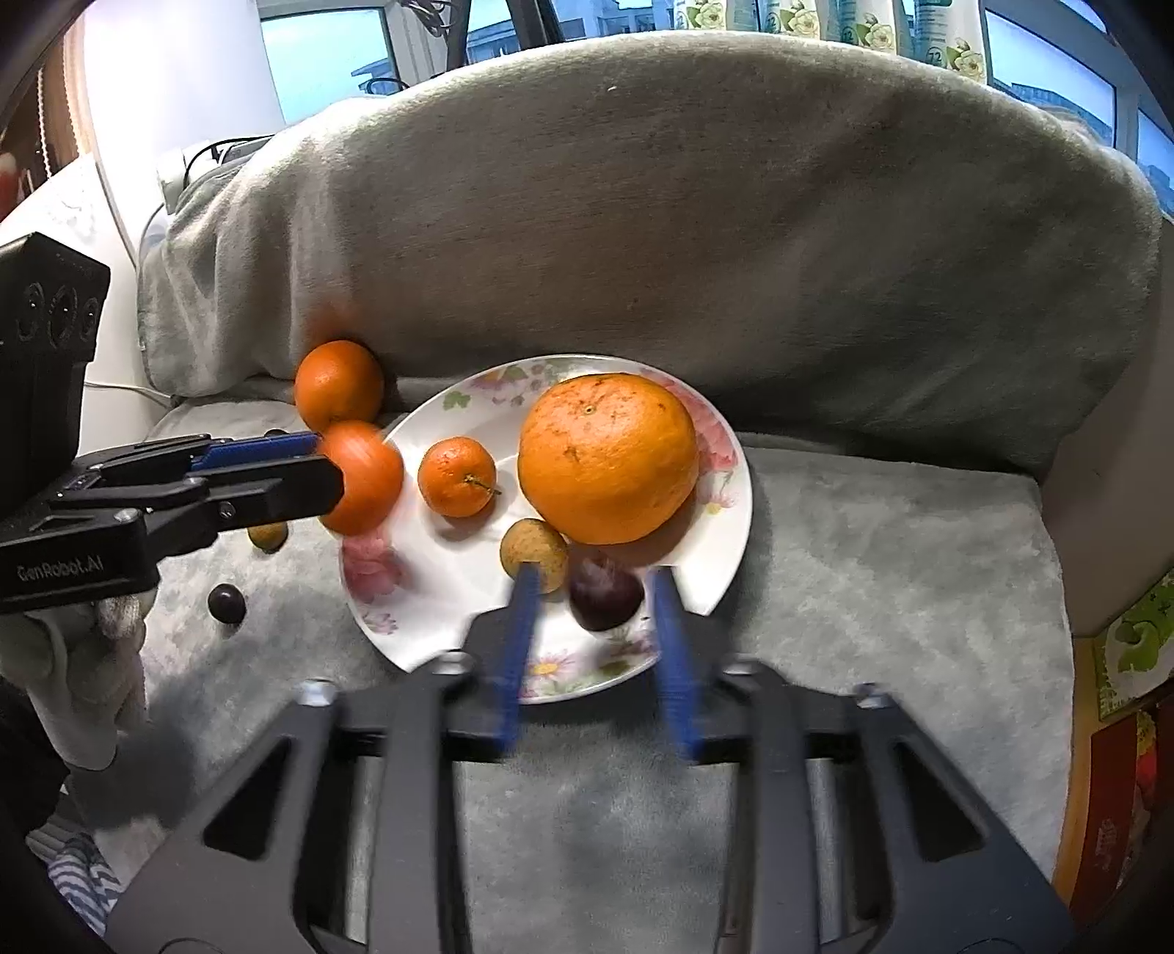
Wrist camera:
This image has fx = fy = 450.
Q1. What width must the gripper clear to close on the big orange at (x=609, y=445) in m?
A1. Roughly 0.067 m.

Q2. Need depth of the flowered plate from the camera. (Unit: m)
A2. Roughly 0.183 m.

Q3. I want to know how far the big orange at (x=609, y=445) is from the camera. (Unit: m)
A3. Roughly 0.153 m.

